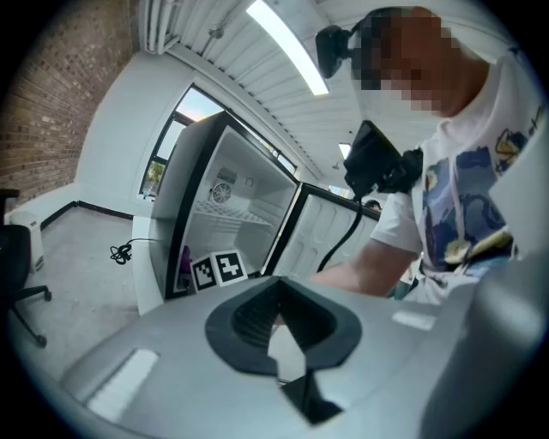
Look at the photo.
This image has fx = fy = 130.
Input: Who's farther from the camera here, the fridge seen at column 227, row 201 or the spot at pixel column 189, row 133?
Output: The fridge seen at column 227, row 201.
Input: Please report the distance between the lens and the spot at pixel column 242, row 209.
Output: Approx. 59 centimetres.
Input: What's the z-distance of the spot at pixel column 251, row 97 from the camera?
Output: Approx. 185 centimetres.
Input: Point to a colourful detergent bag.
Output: Not in this picture.
